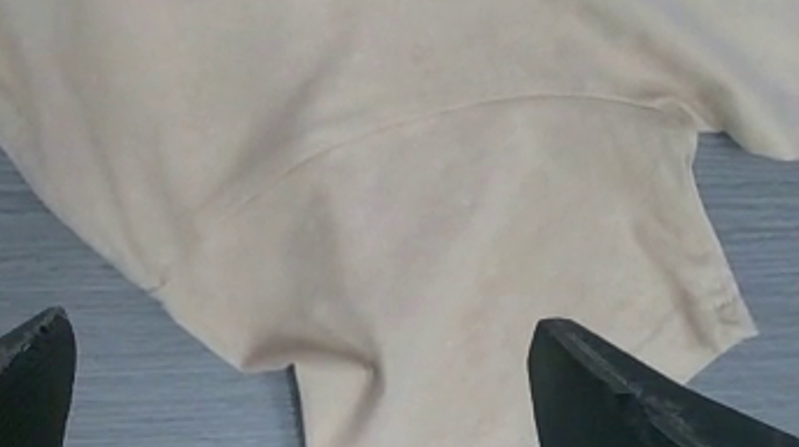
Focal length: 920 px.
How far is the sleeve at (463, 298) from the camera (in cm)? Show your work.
Physical span: about 18.2 cm
Edges: (305, 420), (687, 126)
Span in the image = sqrt((687 - 305)^2 + (420 - 126)^2) = 482 px
Distance from the camera = focal length * physical span / span in the image = 920 * 18.2 / 482 = 34.7 cm
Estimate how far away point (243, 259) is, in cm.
31.9
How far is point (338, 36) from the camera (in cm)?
32.1
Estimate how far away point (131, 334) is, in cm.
31.4
